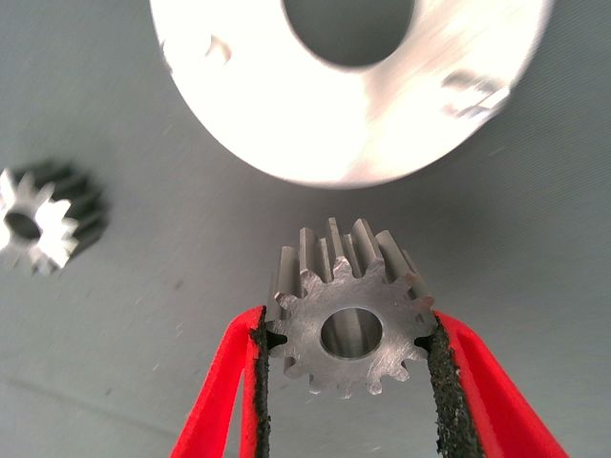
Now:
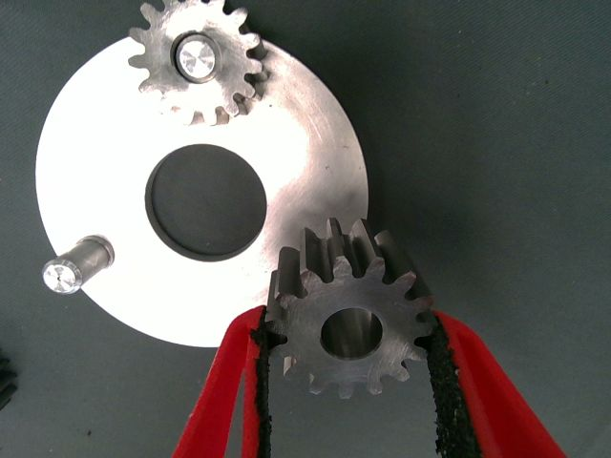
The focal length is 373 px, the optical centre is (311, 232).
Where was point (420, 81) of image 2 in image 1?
out of view
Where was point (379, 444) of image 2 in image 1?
[490, 330]
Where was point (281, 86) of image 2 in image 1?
out of view
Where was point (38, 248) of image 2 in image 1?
[143, 50]
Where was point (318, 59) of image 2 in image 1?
out of view
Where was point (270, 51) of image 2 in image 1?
out of view
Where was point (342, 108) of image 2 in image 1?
out of view
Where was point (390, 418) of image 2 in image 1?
[509, 300]
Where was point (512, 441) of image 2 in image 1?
on the gripper
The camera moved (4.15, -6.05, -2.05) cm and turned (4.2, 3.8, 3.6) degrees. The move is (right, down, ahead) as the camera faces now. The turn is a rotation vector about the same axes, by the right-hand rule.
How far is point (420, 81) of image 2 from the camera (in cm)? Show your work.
Same point in image 1: out of view, so can't triangulate
Depth ≈ 14.9 cm
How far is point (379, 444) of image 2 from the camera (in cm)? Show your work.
Same point in image 1: (490, 330)
Lens distortion: small
Without the rotation = (490, 330) rotated by (-4.2, -3.8, -3.6) degrees = (470, 346)
Disparity in y = 346 - 444 = -98 px
Pixels from centre = 346 - 232 = 114 px
Depth = (focal length * move down - pixels from centre * move ahead) / disparity = (373 * (-6.05) - 114 * (-2.05)) / (-98) = (-2256.65 - (-233.7)) / (-98) = -2022.95 / (-98) = 20.6 cm
